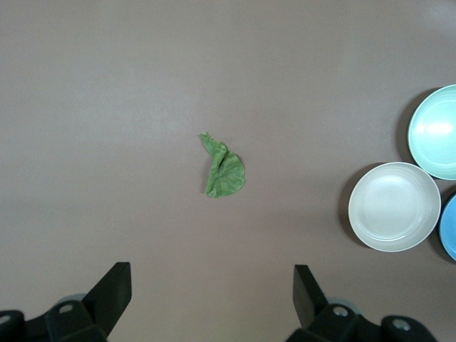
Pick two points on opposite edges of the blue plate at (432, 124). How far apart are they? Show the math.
True size ≈ 17.0 cm
Opposite edges: (432, 93), (432, 174)
Size in the image = 174 − 93 = 81 px
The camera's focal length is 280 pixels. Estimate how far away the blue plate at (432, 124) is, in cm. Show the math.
Distance = focal length × true size / size in the image = 280 × 17.0 / 81 = 58.8 cm
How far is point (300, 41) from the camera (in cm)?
58.1
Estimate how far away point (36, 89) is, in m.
0.602
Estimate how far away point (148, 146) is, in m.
0.612
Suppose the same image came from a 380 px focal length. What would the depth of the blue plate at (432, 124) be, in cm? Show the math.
Distance = focal length × true size / size in the image = 380 × 17.0 / 81 = 79.8 cm
